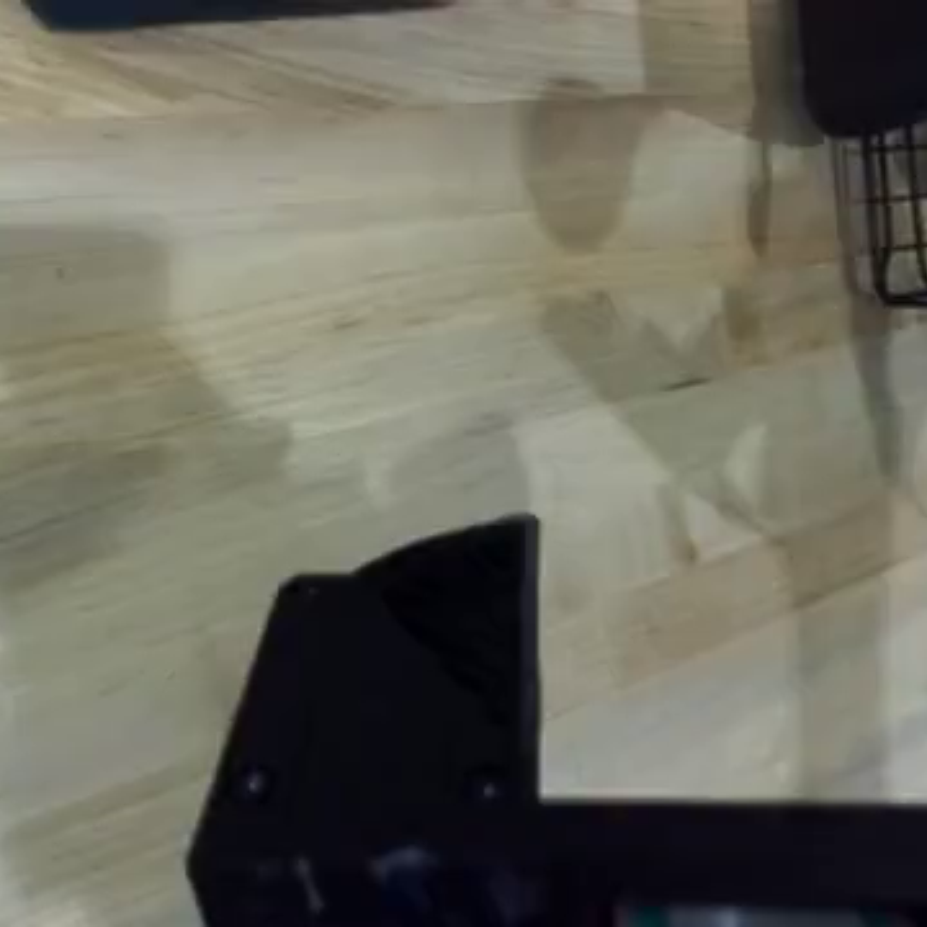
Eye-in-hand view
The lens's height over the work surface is 14.3 inches.
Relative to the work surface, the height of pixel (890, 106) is 3.0 inches.
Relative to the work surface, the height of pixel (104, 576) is 0.0 inches.
